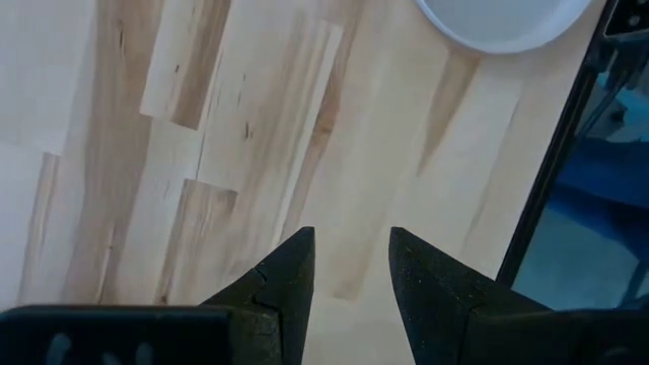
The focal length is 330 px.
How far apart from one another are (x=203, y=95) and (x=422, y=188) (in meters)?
0.205

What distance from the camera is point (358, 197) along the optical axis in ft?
0.966

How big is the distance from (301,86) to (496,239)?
0.243 m

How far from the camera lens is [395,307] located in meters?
0.323

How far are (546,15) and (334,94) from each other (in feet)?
0.685

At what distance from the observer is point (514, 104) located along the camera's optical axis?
0.306 m

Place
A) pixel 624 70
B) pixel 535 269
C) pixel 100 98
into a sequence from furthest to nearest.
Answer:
pixel 535 269, pixel 624 70, pixel 100 98

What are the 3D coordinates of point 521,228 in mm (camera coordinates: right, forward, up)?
(199, 333, -44)

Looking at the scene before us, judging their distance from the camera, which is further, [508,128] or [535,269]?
[535,269]

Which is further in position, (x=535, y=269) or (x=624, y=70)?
(x=535, y=269)

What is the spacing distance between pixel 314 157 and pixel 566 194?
0.267m

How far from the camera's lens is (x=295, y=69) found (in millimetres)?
264

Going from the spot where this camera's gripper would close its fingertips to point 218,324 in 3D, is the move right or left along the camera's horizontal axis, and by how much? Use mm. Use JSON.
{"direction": "left", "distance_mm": 21}

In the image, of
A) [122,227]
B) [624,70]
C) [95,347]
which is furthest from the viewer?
[624,70]

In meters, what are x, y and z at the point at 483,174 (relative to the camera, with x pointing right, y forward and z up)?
(0.150, 0.314, 0.010)

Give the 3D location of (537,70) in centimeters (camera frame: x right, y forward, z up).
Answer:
(19.8, 30.4, 10.8)

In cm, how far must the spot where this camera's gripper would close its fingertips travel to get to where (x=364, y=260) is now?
20.6

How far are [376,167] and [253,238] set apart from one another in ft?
0.409

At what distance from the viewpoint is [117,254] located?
266mm

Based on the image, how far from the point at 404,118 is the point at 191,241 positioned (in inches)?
8.31

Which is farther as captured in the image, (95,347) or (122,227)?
(122,227)

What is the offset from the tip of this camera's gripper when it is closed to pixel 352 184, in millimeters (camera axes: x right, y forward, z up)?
(13, 181, 20)

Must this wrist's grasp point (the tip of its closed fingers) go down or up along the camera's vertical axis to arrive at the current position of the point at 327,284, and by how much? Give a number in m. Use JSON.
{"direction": "down", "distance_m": 0.073}

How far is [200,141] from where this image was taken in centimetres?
26.1

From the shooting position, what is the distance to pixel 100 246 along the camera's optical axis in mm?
262

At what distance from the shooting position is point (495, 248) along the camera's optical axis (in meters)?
0.332

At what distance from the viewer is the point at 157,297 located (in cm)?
27.8
